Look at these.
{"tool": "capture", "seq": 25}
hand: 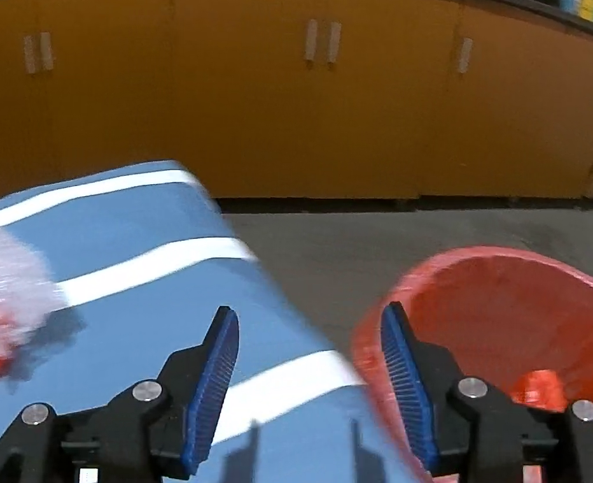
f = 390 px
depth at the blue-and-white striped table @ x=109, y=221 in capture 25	32 centimeters
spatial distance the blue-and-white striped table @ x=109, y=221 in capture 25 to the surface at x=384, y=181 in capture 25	98 centimeters
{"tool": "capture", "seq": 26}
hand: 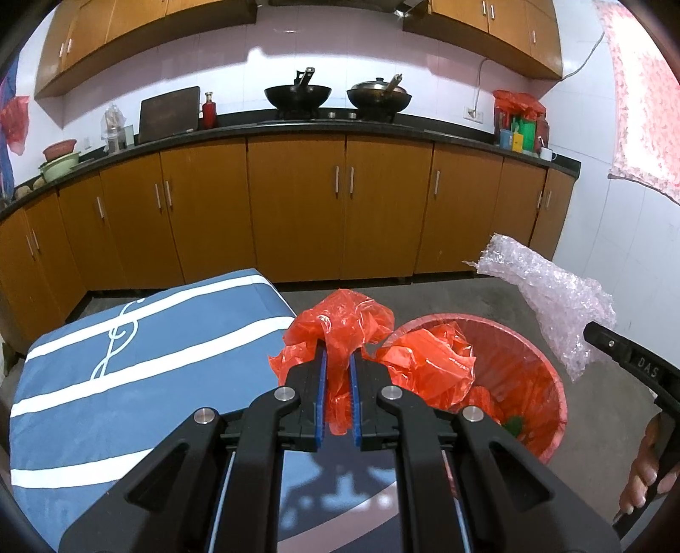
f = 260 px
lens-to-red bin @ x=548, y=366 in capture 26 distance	28 centimeters
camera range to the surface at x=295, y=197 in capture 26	100 centimeters
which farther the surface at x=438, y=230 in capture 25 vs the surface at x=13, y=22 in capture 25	the surface at x=438, y=230 in capture 25
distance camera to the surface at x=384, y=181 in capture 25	118 centimeters
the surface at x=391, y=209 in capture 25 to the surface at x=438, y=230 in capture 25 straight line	17 centimeters
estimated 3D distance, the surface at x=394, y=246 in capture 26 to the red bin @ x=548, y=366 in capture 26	95 centimeters
